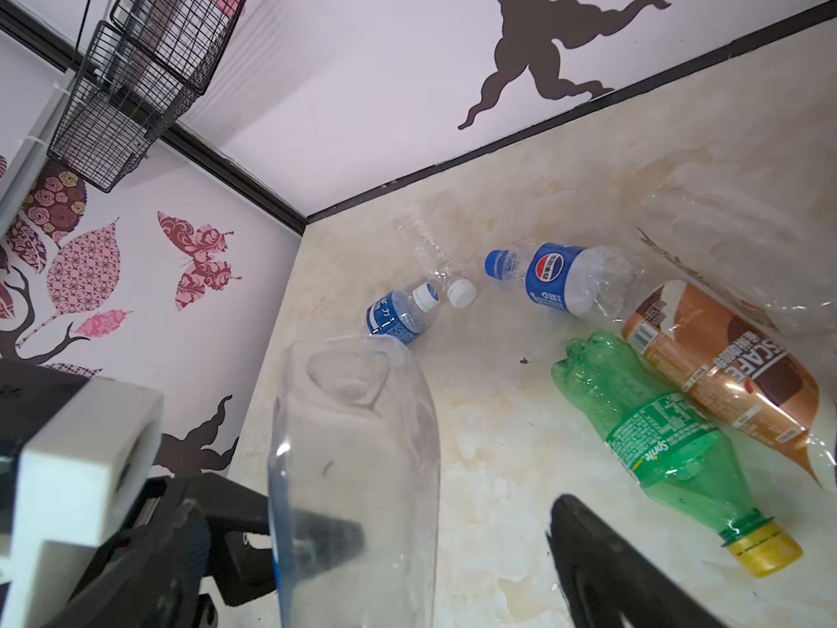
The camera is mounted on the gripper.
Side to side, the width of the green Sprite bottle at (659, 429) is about 60 mm.
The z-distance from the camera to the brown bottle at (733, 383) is 228 mm.
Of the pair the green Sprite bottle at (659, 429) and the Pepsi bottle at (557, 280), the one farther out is the Pepsi bottle.
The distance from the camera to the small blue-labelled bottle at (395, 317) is 451 mm.
